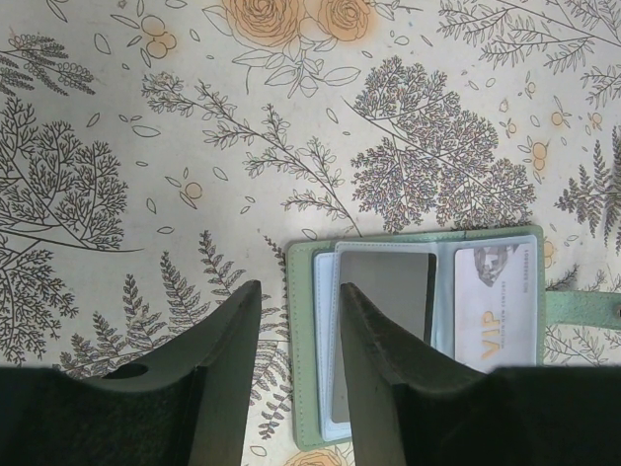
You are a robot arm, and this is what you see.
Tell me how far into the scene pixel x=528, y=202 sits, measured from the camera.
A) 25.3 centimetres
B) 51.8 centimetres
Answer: A
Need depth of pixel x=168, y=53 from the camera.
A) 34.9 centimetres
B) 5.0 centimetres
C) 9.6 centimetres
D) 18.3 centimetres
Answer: D
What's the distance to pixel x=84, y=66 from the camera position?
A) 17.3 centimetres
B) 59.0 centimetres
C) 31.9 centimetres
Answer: A
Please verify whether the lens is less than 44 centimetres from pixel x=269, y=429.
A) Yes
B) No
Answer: A
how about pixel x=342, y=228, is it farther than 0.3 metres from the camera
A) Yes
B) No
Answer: B
